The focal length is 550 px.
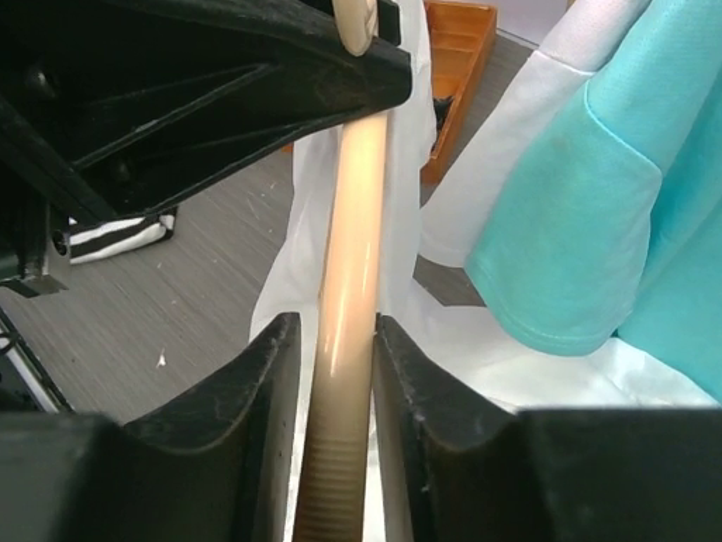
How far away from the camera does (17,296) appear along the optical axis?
655mm

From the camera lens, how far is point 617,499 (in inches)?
1.23

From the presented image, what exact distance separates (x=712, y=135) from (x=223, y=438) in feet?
0.831

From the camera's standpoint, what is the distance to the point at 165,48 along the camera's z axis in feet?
0.346

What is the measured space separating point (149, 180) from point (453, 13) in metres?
0.703

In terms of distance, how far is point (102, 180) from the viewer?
4.72 inches

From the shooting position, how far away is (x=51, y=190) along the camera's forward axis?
113mm

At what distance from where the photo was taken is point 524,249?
266 mm

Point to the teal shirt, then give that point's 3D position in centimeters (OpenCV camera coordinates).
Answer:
[659, 155], at (11.3, -4.4, 21.1)

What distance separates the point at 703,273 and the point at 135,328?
21.17 inches

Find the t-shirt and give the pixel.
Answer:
(304, 218)

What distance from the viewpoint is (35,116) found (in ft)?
0.322

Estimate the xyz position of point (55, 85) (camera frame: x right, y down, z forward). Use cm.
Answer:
(-6.0, -3.6, 10.4)

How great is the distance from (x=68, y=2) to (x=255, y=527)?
0.089 m

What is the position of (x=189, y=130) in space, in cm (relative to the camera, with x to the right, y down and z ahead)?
(-4.1, -3.3, 12.8)

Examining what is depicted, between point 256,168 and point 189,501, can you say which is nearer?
point 189,501

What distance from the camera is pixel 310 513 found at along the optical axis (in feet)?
0.351

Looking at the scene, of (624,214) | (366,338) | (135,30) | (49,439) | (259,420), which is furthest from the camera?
(624,214)

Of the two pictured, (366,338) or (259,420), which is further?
(366,338)
